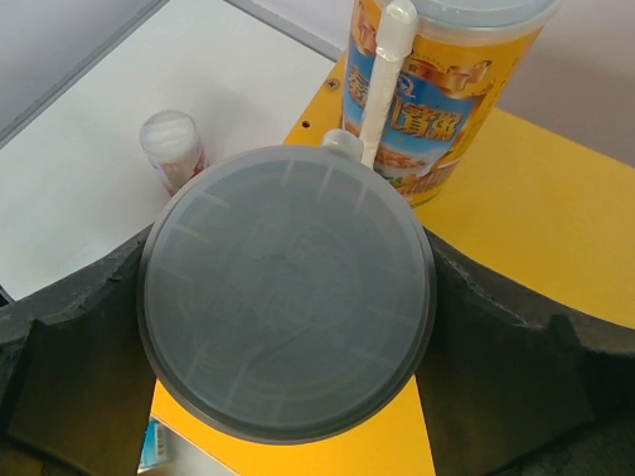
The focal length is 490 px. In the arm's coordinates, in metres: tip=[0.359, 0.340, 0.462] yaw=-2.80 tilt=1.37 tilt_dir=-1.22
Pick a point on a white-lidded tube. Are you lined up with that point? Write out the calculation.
White-lidded tube: pixel (400, 17)
Where the gripper would land if lowered straight down: (287, 229)
Error right in the picture ≈ 0.033 m
Error up in the picture ≈ 0.053 m
Picture right, in the arm's axes = (cos(yaw), sin(yaw)) = (cos(-2.80), sin(-2.80)) = (-0.942, -0.335)
Picture up, in the arm's axes = (-sin(yaw), cos(yaw)) = (0.335, -0.942)
Move = error right × picture right + error up × picture up = 0.033 × (-0.942, -0.335) + 0.053 × (0.335, -0.942) = (-0.013, -0.061) m
Target = tip + move = (0.359, 0.340) + (-0.013, -0.061) = (0.346, 0.279) m
Length of the move = √((-0.013)² + (-0.061)²) = 0.062 m
Lined up (within 0.02 m)? 0.062 ≥ 0.02, so no
